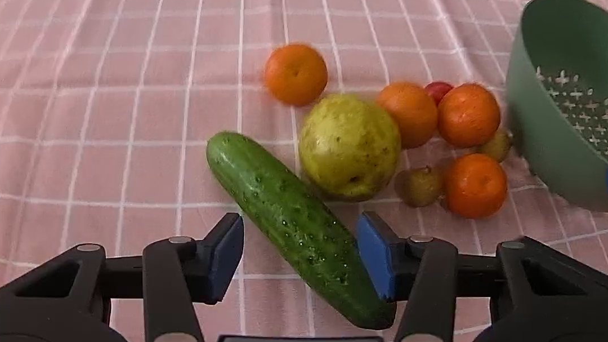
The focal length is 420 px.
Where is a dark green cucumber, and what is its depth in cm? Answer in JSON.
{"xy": [293, 225], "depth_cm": 21.6}
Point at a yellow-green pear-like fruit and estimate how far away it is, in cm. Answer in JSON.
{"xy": [349, 146], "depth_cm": 22.3}
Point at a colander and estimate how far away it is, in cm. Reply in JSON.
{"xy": [603, 106], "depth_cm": 33.2}
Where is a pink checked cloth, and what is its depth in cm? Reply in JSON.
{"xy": [102, 61], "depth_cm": 31.5}
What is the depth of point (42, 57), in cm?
31.3
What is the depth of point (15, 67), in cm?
30.4
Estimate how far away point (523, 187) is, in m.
0.28
